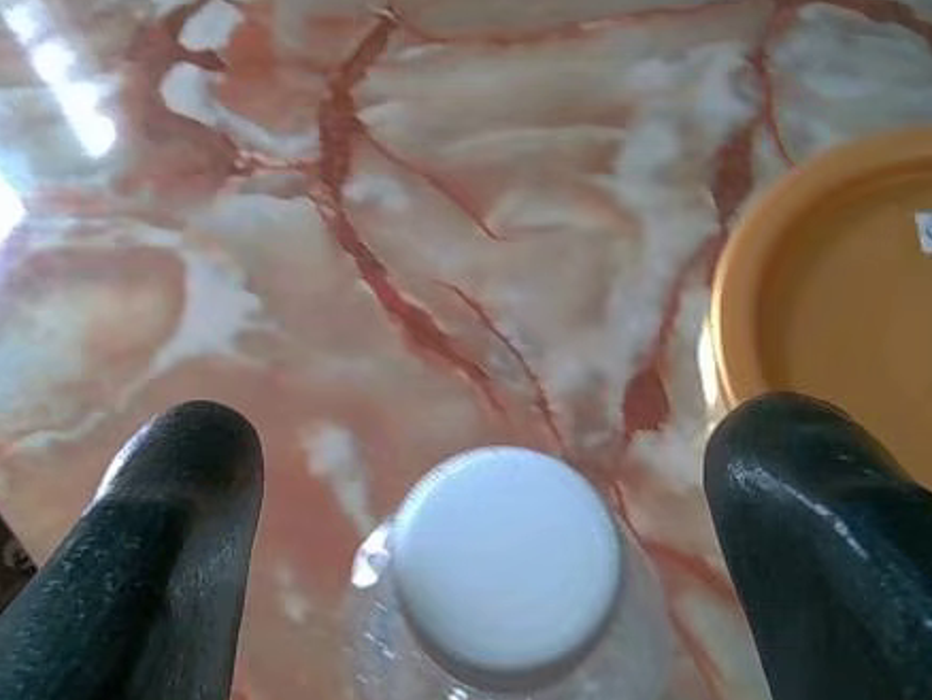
How wide does the smooth matt white plastic cap at pixel 503,541 measure?
(a) 143 mm (b) 48 mm (c) 83 mm (d) 28 mm
d
